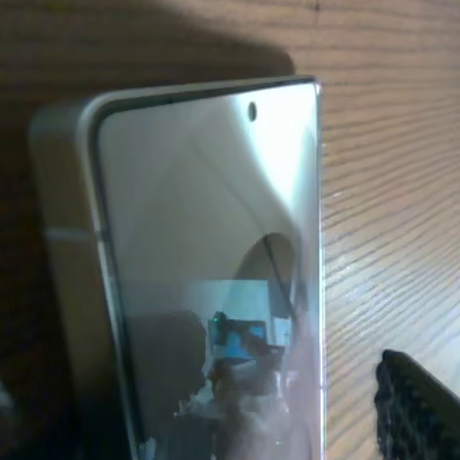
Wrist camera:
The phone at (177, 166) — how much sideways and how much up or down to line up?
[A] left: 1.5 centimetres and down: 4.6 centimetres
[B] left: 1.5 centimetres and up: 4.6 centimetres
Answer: [B]
